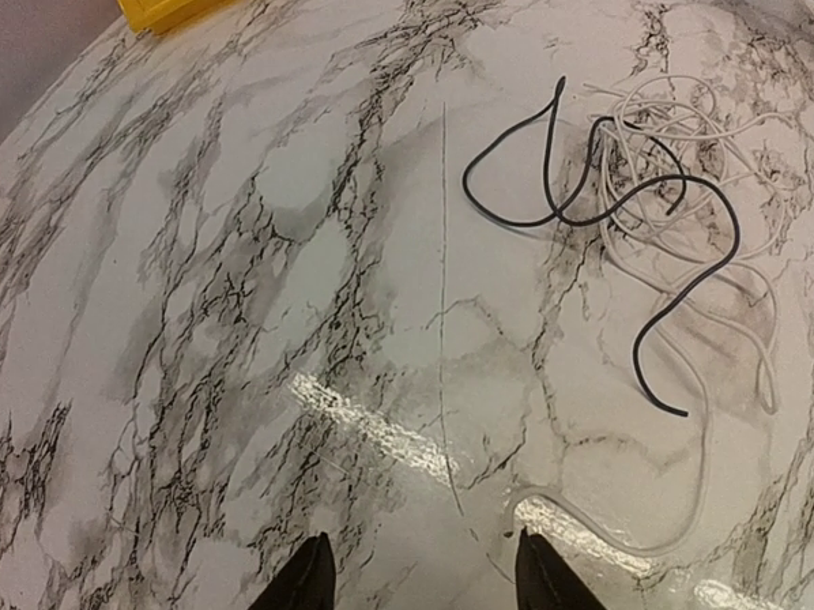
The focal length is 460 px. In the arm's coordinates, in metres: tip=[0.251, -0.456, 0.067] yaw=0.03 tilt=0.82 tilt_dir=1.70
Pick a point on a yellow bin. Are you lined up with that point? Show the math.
Yellow bin: at (157, 7)
Where the gripper would land if lowered vertically: (443, 538)
Gap right in the image ≈ -0.206 m
Gap up in the image ≈ 0.338 m
Image right, in the arm's axes = (cos(yaw), sin(yaw)) = (cos(0.03), sin(0.03)) = (1.000, 0.030)
Image up, in the arm's axes = (-sin(yaw), cos(yaw)) = (-0.030, 1.000)
Move = gap right * image right + gap up * image up = -0.206 * (1.000, 0.030) + 0.338 * (-0.030, 1.000) = (-0.216, 0.332) m
New position = tip + move = (0.251, -0.456) + (-0.216, 0.332) = (0.035, -0.124) m
Distance to move = sqrt((-0.216)^2 + 0.332^2) = 0.396 m
Lined up (within 0.02 m)? 0.396 >= 0.02, so no
